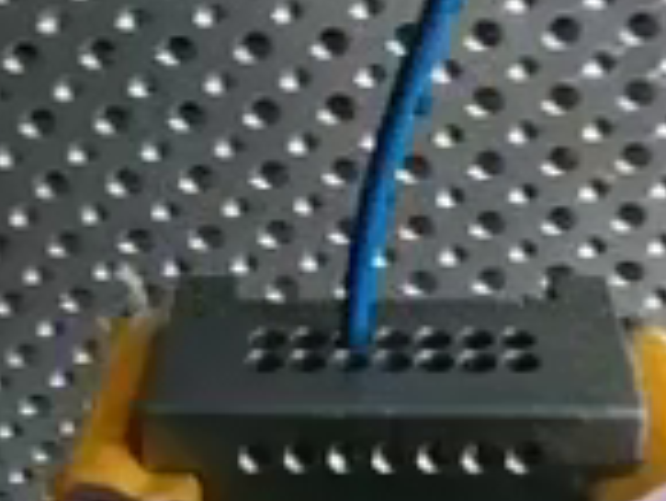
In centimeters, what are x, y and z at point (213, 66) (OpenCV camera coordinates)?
(-3.1, -4.8, 36.0)

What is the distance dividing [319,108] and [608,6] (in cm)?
8.0

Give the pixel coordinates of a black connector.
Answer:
(383, 379)

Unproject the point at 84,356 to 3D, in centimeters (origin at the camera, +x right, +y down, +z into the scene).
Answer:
(-7.5, 3.2, 42.4)

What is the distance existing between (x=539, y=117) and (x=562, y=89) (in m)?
0.01

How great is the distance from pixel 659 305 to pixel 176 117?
0.15m

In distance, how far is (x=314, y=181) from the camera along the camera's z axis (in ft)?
1.25

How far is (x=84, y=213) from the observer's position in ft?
1.28

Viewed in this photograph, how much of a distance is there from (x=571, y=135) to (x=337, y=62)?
67mm

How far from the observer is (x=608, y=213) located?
0.39 metres

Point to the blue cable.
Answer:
(443,6)

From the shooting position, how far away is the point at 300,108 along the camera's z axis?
14.46 inches

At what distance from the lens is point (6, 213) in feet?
1.28

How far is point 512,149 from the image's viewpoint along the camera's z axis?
0.38 metres

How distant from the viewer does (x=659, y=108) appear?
366 millimetres

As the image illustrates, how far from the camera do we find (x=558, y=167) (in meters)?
0.38
